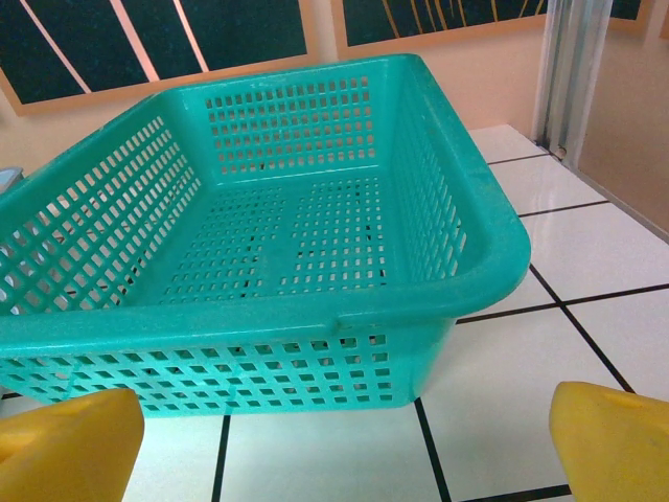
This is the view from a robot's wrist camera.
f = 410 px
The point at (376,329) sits 133 millimetres from the camera.
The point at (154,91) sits 437 millimetres from the camera.
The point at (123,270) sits 290 millimetres from the camera.
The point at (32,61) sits 412 millimetres from the camera.
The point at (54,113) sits 441 millimetres from the camera.
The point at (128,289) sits 292 millimetres from the camera.
